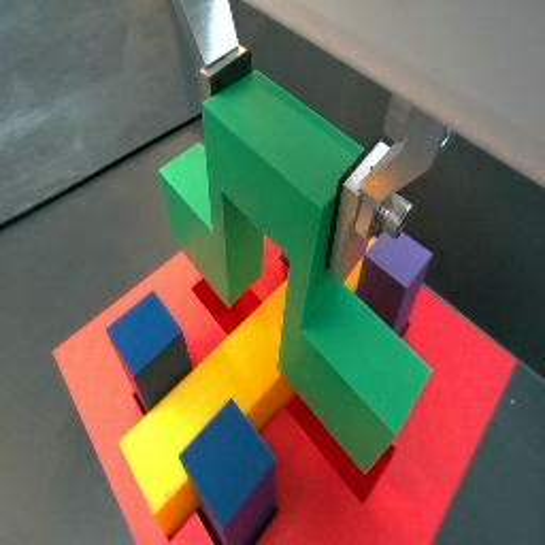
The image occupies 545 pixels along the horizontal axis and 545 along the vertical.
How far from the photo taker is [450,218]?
298 mm

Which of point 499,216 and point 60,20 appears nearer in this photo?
point 499,216

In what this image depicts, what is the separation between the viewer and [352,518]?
0.581 feet

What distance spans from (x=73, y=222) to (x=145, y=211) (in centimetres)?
8.4

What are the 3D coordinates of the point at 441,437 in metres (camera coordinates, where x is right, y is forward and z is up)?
(0.106, 0.198, -0.075)

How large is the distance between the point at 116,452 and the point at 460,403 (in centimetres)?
21.4

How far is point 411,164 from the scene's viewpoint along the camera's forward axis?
92 millimetres

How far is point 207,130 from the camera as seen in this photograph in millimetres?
136

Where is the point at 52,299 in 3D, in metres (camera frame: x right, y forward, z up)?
(-0.213, 0.328, -0.020)

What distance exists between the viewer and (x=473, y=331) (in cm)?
23.7

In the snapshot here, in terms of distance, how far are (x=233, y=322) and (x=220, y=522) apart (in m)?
0.175

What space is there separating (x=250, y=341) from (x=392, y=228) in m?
0.116

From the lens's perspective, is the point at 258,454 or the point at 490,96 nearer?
the point at 490,96

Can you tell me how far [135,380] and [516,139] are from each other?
6.42 inches

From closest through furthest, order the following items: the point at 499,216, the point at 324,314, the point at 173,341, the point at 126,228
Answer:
the point at 324,314, the point at 173,341, the point at 499,216, the point at 126,228

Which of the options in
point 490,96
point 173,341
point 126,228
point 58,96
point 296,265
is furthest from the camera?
point 58,96

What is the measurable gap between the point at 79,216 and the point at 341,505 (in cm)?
36.7

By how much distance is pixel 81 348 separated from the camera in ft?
0.771

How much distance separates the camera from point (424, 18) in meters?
0.063

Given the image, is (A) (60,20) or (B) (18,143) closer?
(B) (18,143)

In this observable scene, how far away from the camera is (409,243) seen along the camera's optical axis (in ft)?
0.680

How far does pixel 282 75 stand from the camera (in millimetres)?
399

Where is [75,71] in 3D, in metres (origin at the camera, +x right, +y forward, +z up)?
(-0.247, 0.426, 0.195)
